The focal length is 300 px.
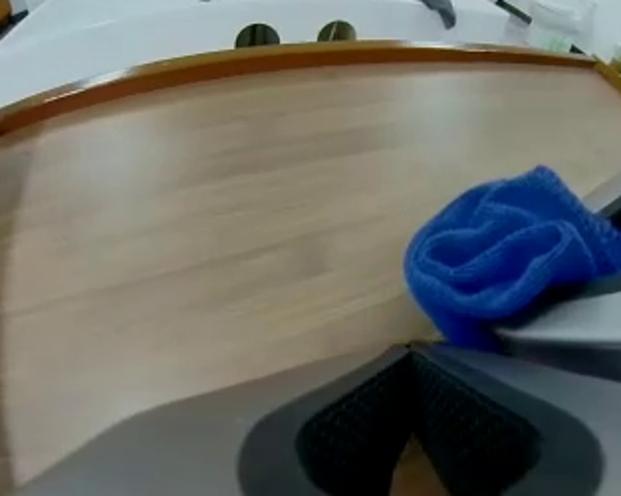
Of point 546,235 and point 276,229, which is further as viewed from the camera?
point 276,229

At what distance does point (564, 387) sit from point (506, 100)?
0.742 ft

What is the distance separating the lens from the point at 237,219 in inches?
5.70

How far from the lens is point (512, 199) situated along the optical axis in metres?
0.088

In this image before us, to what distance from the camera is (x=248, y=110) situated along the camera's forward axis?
0.176 m

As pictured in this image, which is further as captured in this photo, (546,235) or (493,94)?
(493,94)

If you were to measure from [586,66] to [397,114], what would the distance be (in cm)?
31.6

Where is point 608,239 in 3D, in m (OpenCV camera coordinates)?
(0.098, 0.001, 0.070)

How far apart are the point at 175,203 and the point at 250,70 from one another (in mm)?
107

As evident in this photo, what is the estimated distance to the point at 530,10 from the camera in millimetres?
1699

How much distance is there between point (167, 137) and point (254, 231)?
8.3 cm

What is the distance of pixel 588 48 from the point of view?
1.707 meters

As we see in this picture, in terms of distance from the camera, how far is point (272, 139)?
16.6 centimetres

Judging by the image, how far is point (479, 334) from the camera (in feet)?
0.304

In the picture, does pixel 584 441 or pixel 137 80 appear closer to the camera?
pixel 584 441

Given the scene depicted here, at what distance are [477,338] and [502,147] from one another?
0.459 feet

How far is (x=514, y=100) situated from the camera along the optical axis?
7.37 inches

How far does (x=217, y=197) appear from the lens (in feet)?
0.492

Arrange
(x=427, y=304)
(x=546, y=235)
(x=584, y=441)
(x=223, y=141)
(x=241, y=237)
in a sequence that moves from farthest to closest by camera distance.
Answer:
(x=223, y=141) > (x=241, y=237) > (x=427, y=304) > (x=546, y=235) > (x=584, y=441)

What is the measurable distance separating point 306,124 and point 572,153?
19.9 centimetres

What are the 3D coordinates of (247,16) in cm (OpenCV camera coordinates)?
(-17.6, -50.6, 58.1)

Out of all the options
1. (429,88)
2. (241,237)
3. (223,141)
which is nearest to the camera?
(241,237)

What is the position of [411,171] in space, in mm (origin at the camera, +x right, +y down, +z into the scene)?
(55, -42, 155)
